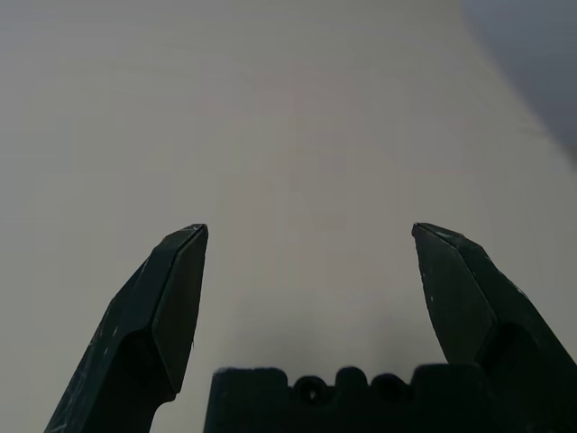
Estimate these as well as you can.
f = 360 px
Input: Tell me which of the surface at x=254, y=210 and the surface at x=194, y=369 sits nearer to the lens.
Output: The surface at x=194, y=369
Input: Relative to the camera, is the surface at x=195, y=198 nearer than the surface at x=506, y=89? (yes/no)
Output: Yes
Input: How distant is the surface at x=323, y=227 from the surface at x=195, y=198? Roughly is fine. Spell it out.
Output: Ten centimetres
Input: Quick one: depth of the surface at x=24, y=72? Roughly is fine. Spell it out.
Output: Thirty-seven centimetres
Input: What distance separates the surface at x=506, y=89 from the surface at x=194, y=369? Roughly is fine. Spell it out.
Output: Fifty-one centimetres
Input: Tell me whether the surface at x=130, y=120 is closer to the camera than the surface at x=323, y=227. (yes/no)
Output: No
